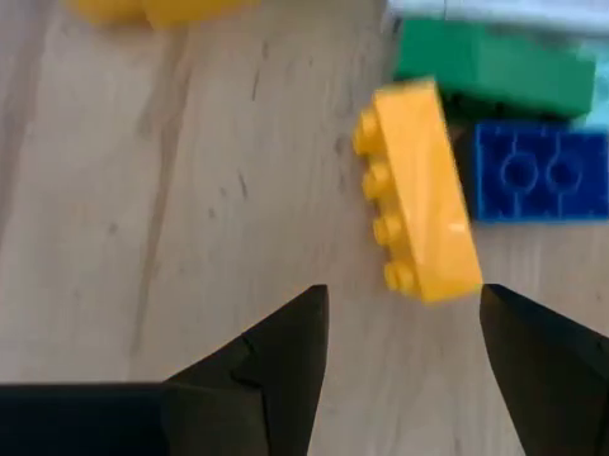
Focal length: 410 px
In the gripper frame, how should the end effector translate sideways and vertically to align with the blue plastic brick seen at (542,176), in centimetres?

You'd move 4.9 cm right and 2.5 cm up.

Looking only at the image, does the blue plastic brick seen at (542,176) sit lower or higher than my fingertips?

The blue plastic brick seen at (542,176) is higher in the image.

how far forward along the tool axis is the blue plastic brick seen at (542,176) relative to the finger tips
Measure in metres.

0.038 m in the pointing direction.

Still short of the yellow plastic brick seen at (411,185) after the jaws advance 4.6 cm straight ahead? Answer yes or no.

no

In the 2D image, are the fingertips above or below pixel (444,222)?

In the 2D image, the fingertips are below pixel (444,222).

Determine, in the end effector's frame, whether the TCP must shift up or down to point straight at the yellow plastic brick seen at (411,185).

Go up.

